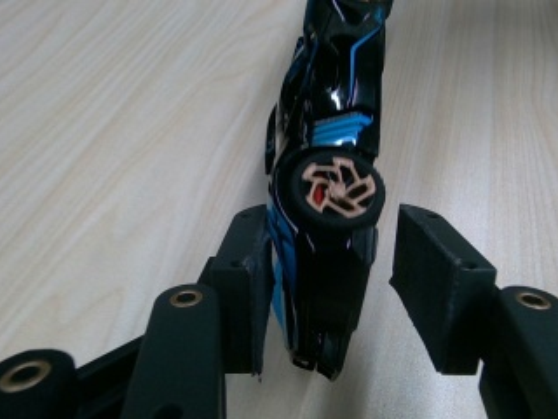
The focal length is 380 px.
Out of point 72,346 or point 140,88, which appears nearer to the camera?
point 72,346

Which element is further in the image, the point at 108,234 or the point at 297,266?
the point at 108,234

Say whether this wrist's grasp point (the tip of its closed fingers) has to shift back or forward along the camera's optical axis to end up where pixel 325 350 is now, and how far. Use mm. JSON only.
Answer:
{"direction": "back", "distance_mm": 27}

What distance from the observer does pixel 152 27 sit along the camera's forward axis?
24.0 cm

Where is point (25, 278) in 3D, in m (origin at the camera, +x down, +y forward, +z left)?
(0.026, 0.149, 0.096)

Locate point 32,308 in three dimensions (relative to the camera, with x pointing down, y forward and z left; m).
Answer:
(0.036, 0.143, 0.090)

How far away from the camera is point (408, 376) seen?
0.398ft

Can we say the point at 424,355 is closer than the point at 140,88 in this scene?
Yes

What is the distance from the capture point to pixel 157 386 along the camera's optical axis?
5.1 centimetres

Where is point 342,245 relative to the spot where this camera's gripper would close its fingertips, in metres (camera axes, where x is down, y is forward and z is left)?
(-0.001, -0.038, 0.004)

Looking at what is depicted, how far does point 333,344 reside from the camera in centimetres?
8.5

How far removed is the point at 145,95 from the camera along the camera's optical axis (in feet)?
0.671

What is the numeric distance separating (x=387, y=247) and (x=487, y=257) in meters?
0.039

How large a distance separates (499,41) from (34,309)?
0.891ft

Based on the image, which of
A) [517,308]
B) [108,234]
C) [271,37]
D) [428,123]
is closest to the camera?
[517,308]

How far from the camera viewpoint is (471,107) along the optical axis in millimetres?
188

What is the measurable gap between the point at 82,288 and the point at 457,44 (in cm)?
23.2

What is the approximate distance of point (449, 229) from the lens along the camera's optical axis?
8.3 cm

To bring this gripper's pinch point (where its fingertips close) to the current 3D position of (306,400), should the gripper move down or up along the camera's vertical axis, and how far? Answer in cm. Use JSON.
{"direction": "down", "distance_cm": 5.3}

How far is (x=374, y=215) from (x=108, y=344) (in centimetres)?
10.9

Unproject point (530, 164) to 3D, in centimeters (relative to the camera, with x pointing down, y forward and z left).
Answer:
(-2.0, 16.6, -11.6)

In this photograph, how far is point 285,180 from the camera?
0.250 feet

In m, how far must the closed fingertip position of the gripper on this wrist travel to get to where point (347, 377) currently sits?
0.049

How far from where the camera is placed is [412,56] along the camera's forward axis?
21.3 centimetres

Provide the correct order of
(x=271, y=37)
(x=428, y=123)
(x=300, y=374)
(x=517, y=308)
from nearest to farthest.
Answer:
(x=517, y=308) < (x=300, y=374) < (x=428, y=123) < (x=271, y=37)

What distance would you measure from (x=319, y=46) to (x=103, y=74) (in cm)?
16.6

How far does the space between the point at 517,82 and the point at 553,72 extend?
25mm
